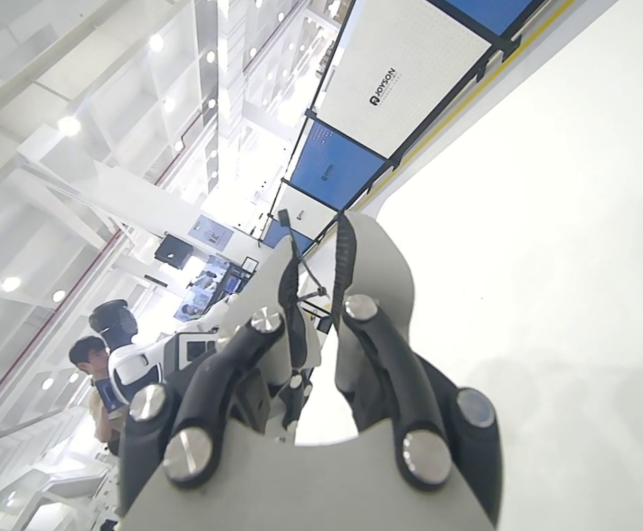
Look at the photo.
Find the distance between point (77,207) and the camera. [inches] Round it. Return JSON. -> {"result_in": 223}
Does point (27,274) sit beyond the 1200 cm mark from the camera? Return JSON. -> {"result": false}
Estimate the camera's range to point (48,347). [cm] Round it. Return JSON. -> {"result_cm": 584}
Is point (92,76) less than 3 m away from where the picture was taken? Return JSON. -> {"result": false}
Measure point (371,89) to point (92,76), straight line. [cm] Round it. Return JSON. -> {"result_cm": 454}
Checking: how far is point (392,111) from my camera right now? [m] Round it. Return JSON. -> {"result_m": 2.56}
